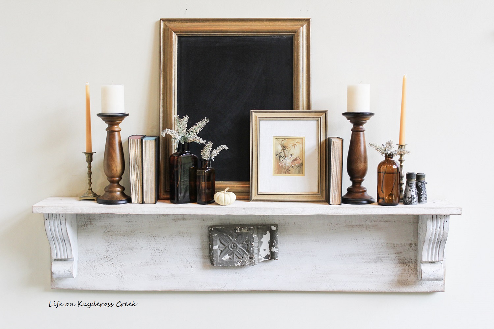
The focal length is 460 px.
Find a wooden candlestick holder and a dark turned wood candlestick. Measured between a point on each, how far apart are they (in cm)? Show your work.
Wooden candlestick holder: at (357, 159), depth: about 148.9 cm
Dark turned wood candlestick: at (113, 160), depth: about 148.6 cm
Difference across the image: about 78.3 cm
Depth difference = 148.9 - 148.6 = 0.3 cm
Straight-line distance = sqrt(difference across the image^2 + depth difference^2) = sqrt(78.3^2 + 0.3^2) = 78.3 cm
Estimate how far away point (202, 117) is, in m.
1.58
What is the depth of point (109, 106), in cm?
145.1
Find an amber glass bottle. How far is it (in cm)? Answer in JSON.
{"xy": [182, 175], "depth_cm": 148.8}
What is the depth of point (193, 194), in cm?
151.3
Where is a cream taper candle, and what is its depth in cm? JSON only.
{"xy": [88, 121], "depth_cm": 151.2}
